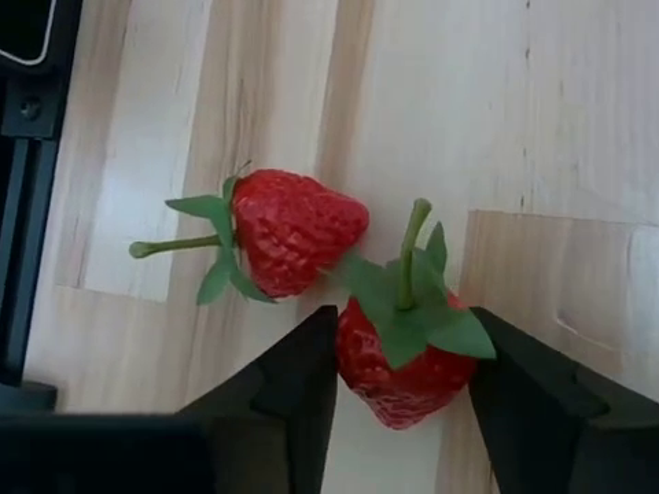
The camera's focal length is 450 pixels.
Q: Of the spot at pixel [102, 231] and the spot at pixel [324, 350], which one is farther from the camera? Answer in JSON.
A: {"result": "spot at pixel [102, 231]"}
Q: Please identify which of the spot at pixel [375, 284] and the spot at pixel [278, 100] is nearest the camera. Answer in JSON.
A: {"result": "spot at pixel [375, 284]"}
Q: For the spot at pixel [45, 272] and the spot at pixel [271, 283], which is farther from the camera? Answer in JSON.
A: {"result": "spot at pixel [45, 272]"}
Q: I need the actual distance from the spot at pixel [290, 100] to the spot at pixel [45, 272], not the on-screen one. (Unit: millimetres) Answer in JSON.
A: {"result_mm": 102}
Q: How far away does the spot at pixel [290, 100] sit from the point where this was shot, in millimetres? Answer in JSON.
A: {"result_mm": 129}
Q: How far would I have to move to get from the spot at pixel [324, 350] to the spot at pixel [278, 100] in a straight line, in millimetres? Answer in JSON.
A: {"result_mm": 79}
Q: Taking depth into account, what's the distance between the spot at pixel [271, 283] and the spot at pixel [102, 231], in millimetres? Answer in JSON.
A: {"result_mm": 80}
